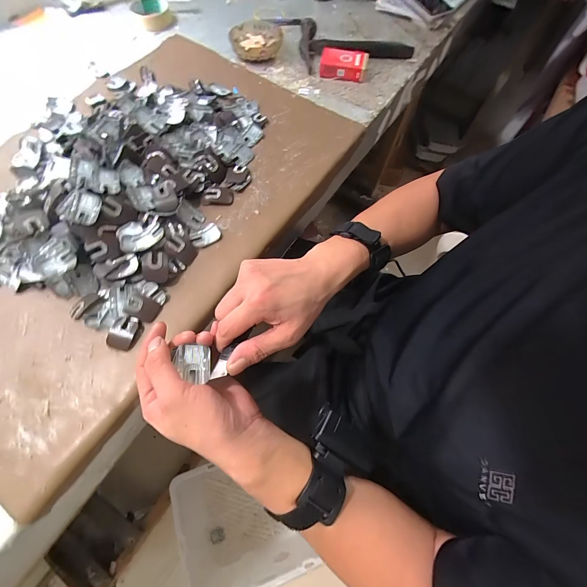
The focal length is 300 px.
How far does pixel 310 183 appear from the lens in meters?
0.473

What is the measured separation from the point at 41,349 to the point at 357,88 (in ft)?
2.181

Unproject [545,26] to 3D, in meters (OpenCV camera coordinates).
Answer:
(0.834, -0.884, 0.982)

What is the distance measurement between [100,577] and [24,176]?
0.943m

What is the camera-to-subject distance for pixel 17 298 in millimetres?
373

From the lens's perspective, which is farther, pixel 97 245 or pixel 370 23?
pixel 370 23

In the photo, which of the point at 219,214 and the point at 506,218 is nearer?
the point at 506,218

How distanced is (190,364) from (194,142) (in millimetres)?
354

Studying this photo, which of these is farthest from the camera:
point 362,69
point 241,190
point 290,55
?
point 290,55

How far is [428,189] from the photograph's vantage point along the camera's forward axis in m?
0.364

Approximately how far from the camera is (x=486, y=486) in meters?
0.197

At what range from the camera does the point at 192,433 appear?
9.15 inches

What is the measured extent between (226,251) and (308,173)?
190mm

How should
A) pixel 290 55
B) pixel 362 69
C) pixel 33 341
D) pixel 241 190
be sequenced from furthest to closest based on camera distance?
1. pixel 290 55
2. pixel 362 69
3. pixel 241 190
4. pixel 33 341

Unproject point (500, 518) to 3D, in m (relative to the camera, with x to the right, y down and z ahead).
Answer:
(0.133, 0.145, 0.191)

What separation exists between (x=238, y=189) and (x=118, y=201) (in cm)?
16.2

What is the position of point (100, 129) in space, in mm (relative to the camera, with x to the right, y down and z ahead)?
(-267, -227, 410)

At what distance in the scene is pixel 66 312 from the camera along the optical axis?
359mm

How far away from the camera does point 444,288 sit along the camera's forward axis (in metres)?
0.314

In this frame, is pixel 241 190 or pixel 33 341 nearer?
pixel 33 341

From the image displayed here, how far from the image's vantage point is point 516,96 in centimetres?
118.6

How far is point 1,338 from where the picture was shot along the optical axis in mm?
351

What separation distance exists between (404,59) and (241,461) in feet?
2.560
